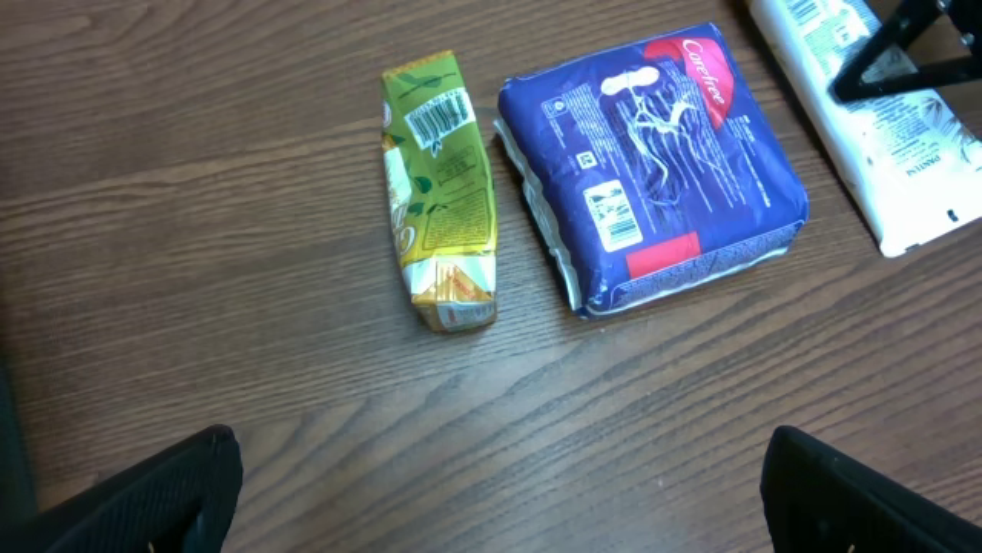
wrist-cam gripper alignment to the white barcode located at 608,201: 6 cm to the right and 0 cm up
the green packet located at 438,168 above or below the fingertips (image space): above
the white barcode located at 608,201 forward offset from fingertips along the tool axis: 16 cm
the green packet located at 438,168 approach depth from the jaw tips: 17 cm
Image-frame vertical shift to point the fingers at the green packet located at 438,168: up
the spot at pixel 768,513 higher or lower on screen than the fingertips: lower
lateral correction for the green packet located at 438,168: left
